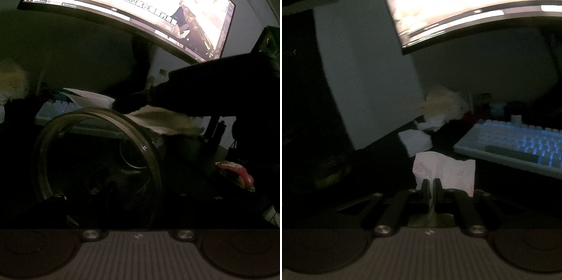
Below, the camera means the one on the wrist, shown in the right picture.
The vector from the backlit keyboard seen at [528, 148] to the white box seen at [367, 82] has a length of 103cm.
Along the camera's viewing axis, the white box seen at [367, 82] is 100cm out.
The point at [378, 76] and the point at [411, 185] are 80cm apart.
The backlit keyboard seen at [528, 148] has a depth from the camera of 26cm.
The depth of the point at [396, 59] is 74cm.
